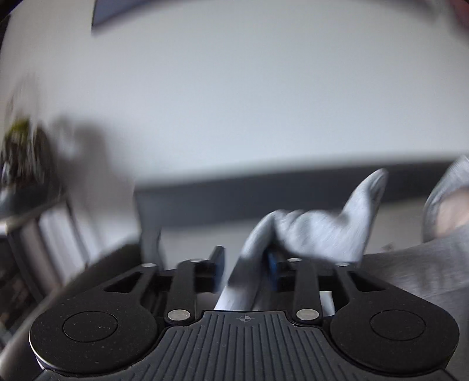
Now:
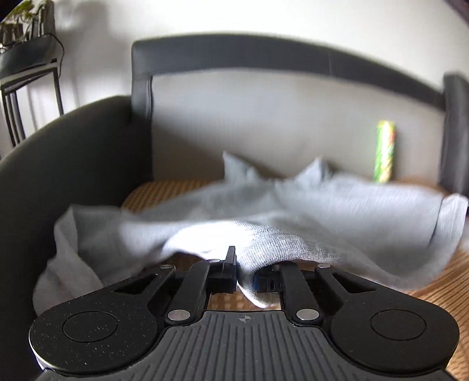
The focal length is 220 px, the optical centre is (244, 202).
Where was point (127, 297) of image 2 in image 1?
on the gripper
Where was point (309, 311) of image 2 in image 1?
on the gripper
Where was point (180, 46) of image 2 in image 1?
[181, 196]
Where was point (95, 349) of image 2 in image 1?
on the gripper
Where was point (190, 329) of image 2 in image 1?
on the gripper
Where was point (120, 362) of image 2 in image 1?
on the gripper
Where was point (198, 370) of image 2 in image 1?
on the gripper
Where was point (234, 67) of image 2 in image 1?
[244, 218]
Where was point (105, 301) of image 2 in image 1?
on the gripper
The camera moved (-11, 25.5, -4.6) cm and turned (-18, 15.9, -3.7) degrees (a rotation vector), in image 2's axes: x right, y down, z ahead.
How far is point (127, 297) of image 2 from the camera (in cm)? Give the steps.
In image 1: it moves with the camera, so can't triangulate
Estimated depth ≈ 6.5 cm
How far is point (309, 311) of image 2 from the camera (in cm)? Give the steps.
In image 1: it moves with the camera, so can't triangulate
Estimated depth ≈ 6.2 cm
